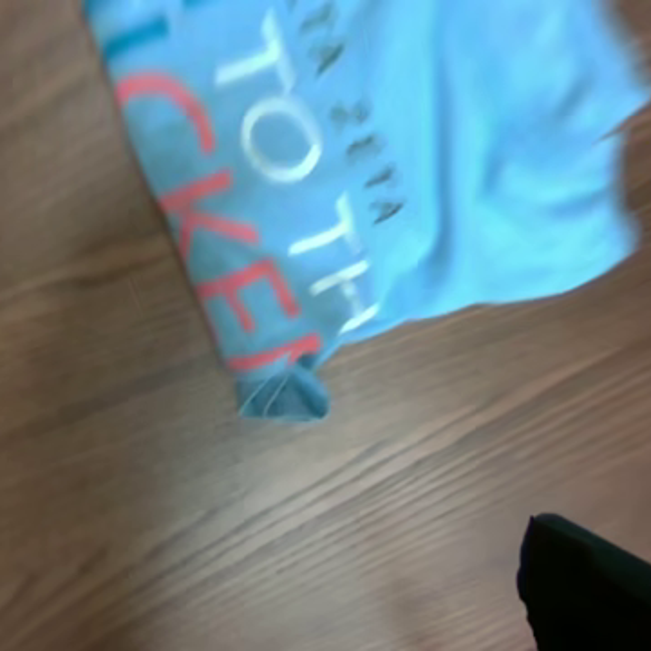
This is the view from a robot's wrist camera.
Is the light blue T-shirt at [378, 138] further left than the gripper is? No
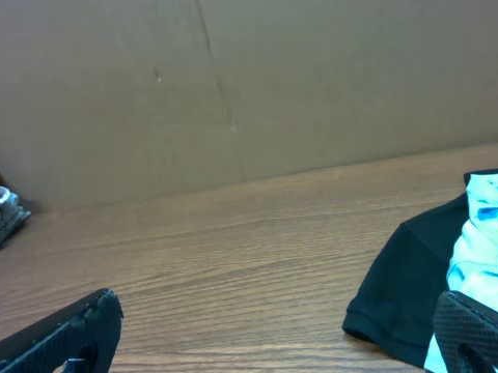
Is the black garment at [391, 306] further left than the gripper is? No
